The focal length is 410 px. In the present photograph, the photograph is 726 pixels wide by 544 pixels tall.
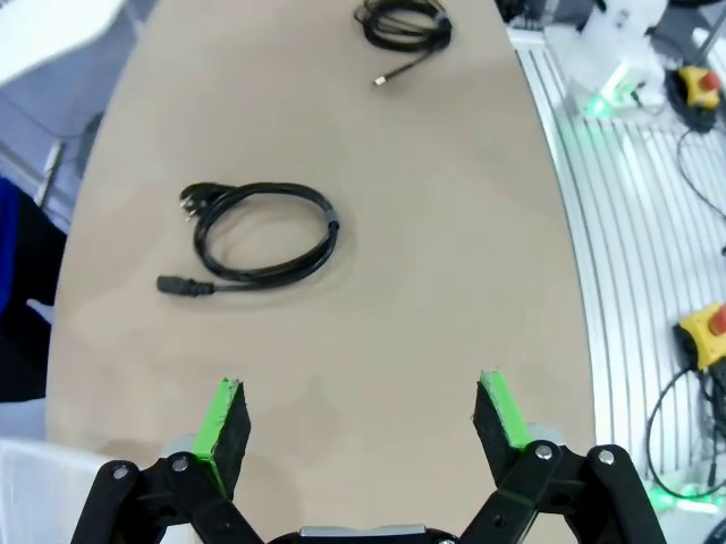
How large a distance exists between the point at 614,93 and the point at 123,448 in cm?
89.6

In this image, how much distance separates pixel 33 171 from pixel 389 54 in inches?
76.17

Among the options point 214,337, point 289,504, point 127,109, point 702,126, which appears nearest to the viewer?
point 289,504

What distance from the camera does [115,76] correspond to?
68.52 inches

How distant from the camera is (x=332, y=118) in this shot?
45.6 cm

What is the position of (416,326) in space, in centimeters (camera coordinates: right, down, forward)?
(5.0, 4.3, 37.5)

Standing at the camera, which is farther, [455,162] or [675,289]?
[675,289]

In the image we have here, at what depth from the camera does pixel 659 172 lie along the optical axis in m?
0.57

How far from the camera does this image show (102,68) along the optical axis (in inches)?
70.11

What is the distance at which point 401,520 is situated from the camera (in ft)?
1.06

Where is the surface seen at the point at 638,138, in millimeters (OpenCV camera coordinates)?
(494, -253, 590)

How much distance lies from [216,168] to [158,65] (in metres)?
0.26

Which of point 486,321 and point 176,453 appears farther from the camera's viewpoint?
point 486,321

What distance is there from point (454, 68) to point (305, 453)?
1.565 ft

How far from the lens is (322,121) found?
0.46 meters

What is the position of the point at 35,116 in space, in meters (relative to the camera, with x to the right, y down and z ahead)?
(-1.924, -0.967, 1.731)

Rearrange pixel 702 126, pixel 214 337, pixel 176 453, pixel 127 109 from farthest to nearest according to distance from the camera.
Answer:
pixel 702 126
pixel 127 109
pixel 214 337
pixel 176 453

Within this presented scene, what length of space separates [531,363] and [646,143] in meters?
0.53

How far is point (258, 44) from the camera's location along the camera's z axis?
51.2cm

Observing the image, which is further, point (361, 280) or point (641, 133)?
point (641, 133)

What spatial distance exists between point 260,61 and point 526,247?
42.0 cm

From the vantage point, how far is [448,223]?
1.328 feet

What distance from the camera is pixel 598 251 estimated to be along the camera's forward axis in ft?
1.76
